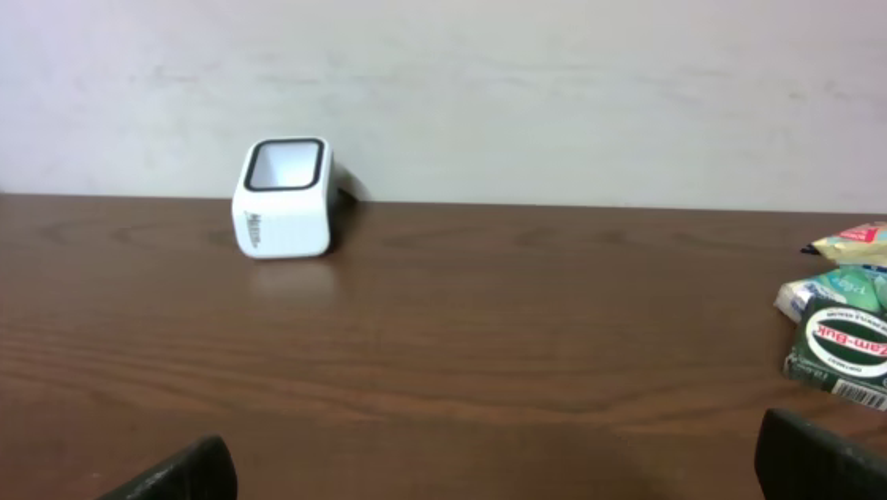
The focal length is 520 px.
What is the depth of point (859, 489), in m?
0.069
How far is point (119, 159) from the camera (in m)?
0.605
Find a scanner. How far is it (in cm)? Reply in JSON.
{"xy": [283, 200], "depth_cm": 46.8}
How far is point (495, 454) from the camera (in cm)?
30.2
